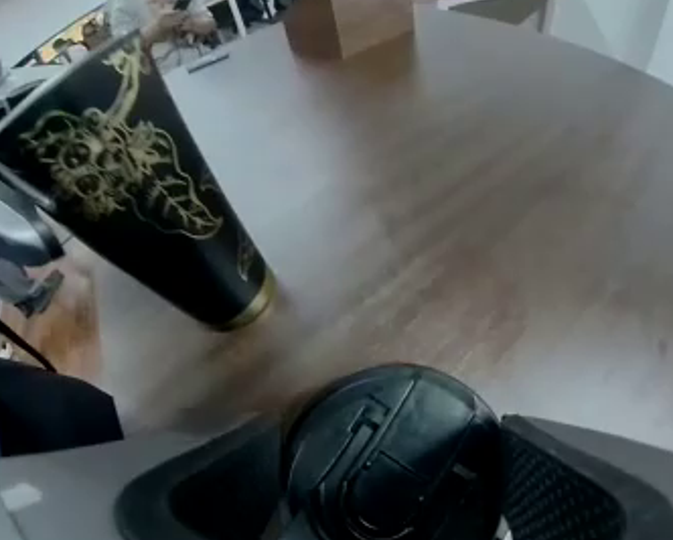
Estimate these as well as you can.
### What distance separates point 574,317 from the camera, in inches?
around 6.0in

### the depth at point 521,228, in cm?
around 19.8cm

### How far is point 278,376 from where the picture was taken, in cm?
around 18.7cm

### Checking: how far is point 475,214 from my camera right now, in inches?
around 8.5in

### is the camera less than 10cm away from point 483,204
no

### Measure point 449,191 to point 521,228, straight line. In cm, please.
around 6.8cm

